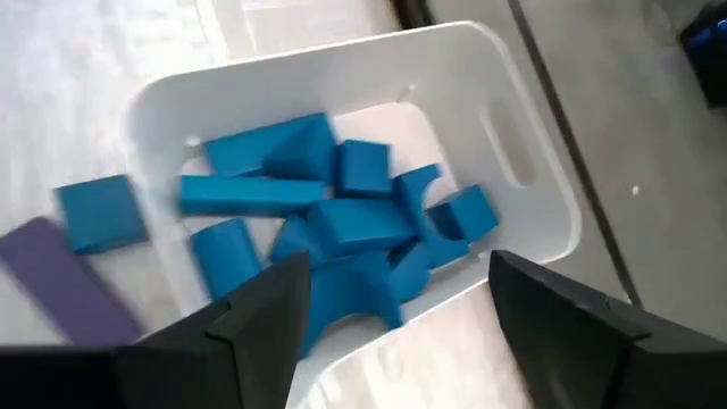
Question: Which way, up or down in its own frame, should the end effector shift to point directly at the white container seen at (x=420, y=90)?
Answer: Up.

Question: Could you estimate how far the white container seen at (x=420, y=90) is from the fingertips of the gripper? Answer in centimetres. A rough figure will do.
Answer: 18 centimetres.

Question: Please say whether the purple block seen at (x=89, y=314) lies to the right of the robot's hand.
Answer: No.

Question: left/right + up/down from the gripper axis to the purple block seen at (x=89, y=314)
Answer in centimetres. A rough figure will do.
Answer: Left: 14 centimetres, down: 5 centimetres.

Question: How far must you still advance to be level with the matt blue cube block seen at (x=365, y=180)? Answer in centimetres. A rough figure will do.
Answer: 11 centimetres.

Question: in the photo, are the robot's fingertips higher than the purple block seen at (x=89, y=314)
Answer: Yes.

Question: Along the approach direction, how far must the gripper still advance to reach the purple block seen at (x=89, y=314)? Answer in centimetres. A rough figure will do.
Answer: 5 centimetres.

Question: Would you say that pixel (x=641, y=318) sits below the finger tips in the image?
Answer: Yes.

